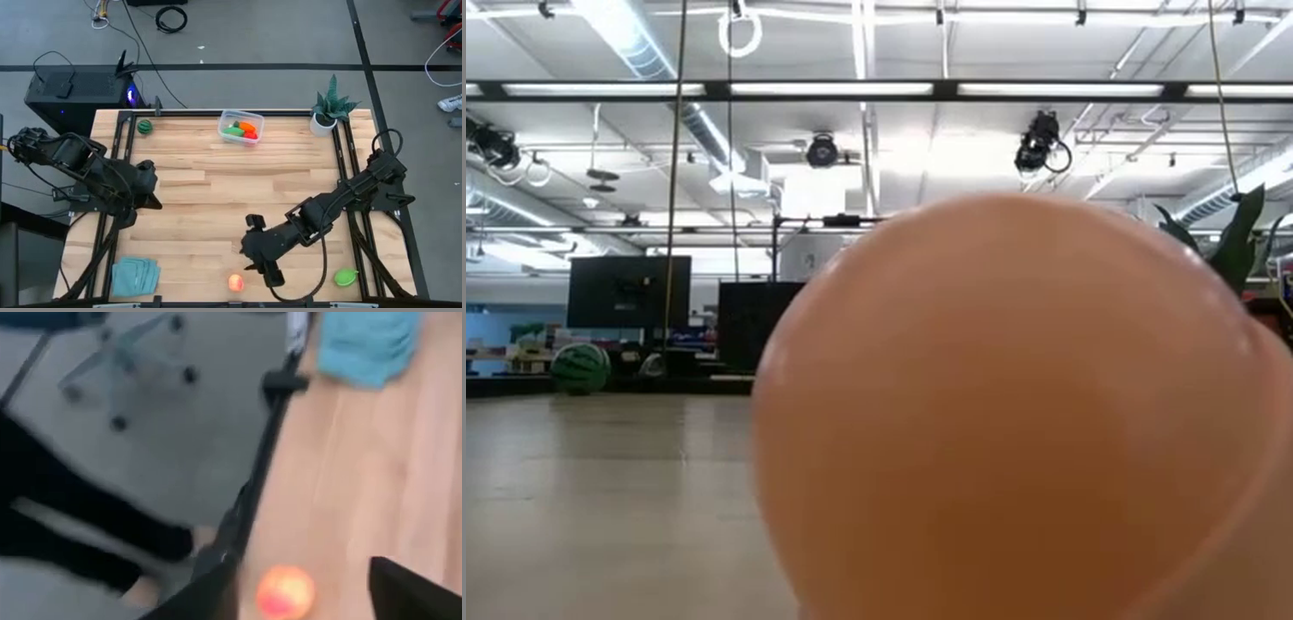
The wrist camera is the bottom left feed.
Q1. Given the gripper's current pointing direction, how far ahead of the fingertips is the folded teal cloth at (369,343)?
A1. around 371mm

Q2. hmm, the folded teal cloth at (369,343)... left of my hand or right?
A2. right

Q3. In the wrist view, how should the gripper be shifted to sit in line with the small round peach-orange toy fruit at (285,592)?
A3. left by 3mm, down by 119mm

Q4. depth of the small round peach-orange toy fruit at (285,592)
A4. around 309mm

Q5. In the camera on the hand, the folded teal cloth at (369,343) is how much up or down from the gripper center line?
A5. up by 95mm

